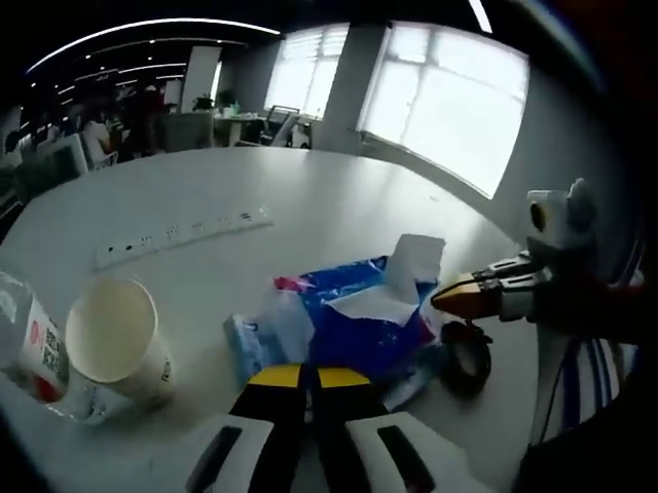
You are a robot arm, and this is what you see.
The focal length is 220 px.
what depth is the point at column 319, row 239 at
Answer in centimetres. Answer in a sentence. The scene depth at the point at column 319, row 239 is 33.6 cm.
I need the actual distance from the white tissue at pixel column 406, row 272 to the point at column 191, row 222, not the on-screen one. Answer in centimetres. Answer in a sentence. In the real scene, the white tissue at pixel column 406, row 272 and the point at column 191, row 222 are separated by 32.6 cm, point to point.
Can you tell if the white bench at pixel column 308, row 204 is more than 60 cm away from the camera? Answer yes or no. No
